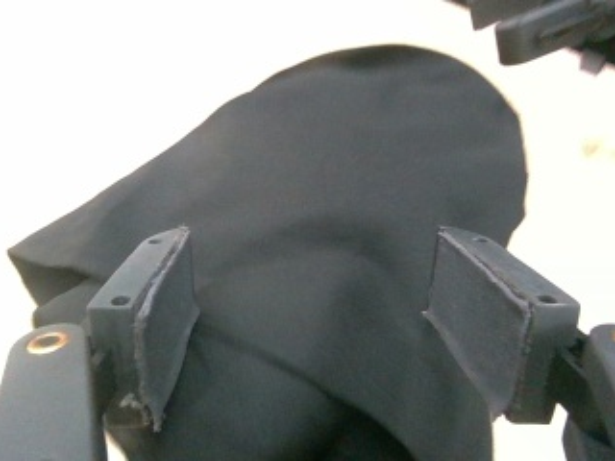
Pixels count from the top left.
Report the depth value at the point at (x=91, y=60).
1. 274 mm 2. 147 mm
1.
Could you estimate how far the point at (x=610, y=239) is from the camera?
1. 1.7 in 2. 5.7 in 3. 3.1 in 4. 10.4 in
4.
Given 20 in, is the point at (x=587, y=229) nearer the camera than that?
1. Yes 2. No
1.
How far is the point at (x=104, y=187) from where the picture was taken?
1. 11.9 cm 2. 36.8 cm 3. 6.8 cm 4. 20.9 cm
4.
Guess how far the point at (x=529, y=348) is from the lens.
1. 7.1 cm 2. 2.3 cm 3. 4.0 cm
1.
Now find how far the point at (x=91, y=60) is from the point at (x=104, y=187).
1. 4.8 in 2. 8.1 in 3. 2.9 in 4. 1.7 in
1.
